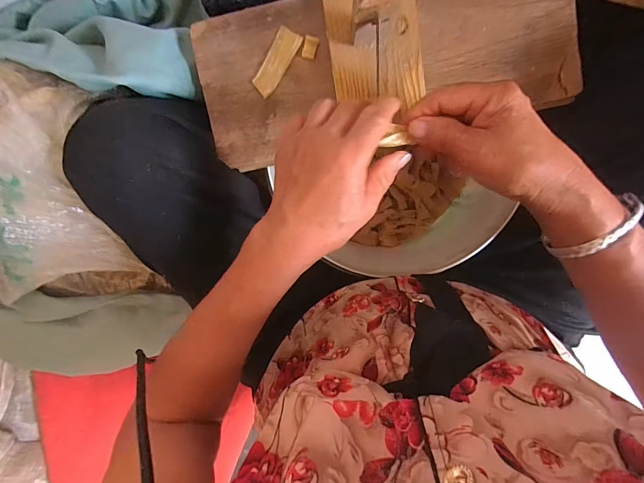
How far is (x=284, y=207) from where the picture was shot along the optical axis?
0.255m

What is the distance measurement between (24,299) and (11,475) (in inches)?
19.47

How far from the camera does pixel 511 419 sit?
19.2cm

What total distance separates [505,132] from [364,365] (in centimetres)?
20.5

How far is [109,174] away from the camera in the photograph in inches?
12.20

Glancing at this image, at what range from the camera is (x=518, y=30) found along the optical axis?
0.353 meters

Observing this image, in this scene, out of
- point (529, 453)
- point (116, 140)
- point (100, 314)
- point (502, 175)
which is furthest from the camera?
point (100, 314)

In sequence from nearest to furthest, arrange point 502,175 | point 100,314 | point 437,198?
point 502,175 → point 100,314 → point 437,198

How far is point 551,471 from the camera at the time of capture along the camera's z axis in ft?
0.540

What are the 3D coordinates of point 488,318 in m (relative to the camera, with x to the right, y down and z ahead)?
(0.150, 0.069, 0.309)

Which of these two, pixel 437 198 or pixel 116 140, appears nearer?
pixel 116 140

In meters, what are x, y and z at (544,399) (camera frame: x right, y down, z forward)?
(0.126, 0.089, 0.193)

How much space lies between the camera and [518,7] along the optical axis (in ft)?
1.149

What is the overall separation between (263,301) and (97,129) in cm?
21.7

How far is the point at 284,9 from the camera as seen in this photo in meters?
0.366

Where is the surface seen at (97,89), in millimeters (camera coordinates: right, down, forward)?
(-220, -148, 334)

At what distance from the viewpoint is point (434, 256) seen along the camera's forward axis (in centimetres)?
45.4

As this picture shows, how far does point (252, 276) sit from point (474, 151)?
18.8cm

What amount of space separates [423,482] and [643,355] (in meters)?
0.206

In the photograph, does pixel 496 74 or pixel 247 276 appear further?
pixel 496 74

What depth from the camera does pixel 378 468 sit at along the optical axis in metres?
0.181

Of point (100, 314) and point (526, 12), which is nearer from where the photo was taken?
point (526, 12)

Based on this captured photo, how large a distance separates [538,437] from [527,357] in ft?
0.193
